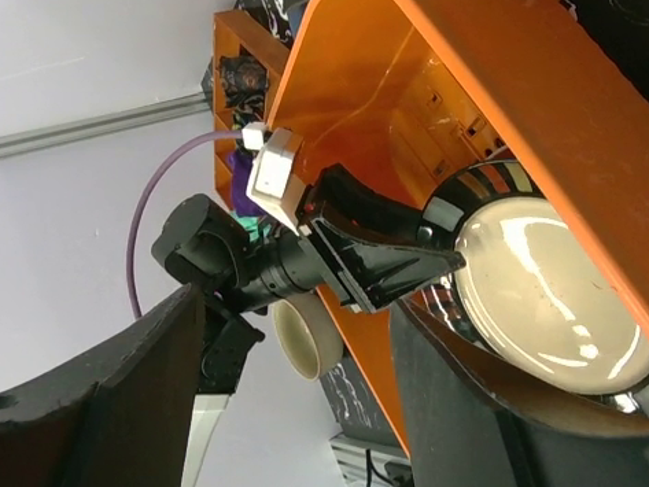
Measured along the approach axis, the fingertips are short of the plate at pixel (538, 292) by 0.144 m.
Along the gripper's pointing direction, the bin at pixel (538, 73) lies ahead of the fingertips by 0.180 m.
The lateral correction needed for the plate at pixel (538, 292) is to the right.
To grasp the bin at pixel (538, 73), the jaws have to slide right.
